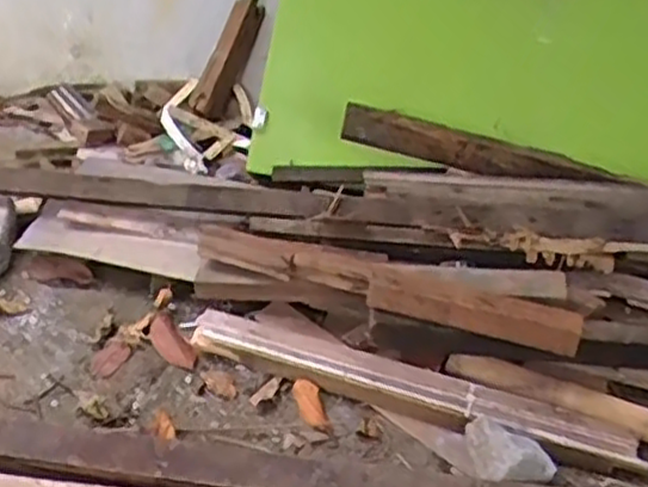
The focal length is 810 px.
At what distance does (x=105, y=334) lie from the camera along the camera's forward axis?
1201 millimetres

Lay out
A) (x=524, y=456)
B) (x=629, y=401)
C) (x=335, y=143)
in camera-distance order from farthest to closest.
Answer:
1. (x=335, y=143)
2. (x=629, y=401)
3. (x=524, y=456)

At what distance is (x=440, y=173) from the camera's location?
1.313 m

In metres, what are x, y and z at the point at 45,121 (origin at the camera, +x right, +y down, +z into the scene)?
(-0.577, -0.253, 1.683)

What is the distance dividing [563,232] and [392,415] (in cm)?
39.0

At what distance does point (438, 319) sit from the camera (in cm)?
108.6

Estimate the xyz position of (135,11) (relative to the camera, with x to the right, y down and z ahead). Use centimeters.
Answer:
(-36.9, -45.3, 160.2)

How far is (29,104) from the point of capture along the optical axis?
68.25 inches

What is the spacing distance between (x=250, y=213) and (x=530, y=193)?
1.428 feet

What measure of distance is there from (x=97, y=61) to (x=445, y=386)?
1027 mm

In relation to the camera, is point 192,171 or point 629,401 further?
point 192,171

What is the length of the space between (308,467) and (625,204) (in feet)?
2.262

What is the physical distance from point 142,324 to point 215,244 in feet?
0.617

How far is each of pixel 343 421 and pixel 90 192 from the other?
1.812 feet

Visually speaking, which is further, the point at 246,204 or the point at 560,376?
the point at 246,204

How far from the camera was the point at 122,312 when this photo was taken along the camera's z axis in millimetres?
1256

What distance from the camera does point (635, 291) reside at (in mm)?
1285

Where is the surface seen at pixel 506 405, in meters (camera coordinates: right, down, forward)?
(0.253, 0.224, 1.118)

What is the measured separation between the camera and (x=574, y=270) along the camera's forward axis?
1.214 meters

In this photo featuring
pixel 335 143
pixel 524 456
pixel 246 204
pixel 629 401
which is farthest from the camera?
pixel 335 143

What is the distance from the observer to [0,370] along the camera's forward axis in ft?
3.748

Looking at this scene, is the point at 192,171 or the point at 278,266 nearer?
the point at 278,266

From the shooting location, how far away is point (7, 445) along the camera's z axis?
0.966 meters
